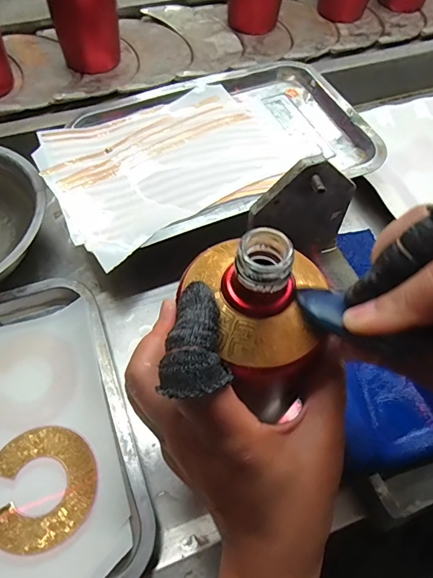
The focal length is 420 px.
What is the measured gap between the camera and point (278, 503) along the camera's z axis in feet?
0.620

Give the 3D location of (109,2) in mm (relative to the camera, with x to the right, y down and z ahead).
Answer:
(-130, -346, 507)

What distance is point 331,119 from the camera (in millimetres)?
469

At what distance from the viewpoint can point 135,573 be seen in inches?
10.75

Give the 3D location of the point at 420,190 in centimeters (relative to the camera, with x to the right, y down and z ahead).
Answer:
(23.0, -11.1, 47.2)

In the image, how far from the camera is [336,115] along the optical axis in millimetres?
469

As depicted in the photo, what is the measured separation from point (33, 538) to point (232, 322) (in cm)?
23.1

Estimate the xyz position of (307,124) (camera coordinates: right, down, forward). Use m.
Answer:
(0.102, -0.185, 0.470)

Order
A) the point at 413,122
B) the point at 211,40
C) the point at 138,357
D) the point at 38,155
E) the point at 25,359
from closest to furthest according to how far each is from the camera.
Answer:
the point at 138,357, the point at 25,359, the point at 38,155, the point at 413,122, the point at 211,40

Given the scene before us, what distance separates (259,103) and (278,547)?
17.79 inches

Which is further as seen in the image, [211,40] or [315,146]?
[211,40]

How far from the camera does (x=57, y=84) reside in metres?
0.539

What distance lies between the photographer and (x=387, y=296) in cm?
17.1

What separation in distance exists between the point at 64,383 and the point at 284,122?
36.0 centimetres

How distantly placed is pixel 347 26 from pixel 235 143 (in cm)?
34.3

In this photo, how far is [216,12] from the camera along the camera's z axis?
63.5cm

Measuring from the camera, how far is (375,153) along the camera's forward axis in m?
0.428

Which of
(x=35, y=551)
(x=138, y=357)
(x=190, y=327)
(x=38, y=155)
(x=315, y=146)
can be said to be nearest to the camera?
(x=190, y=327)

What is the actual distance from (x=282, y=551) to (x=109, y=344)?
0.723ft

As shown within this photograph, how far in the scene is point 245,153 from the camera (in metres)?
0.448

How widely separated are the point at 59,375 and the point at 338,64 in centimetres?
54.0

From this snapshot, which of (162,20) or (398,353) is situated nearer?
(398,353)
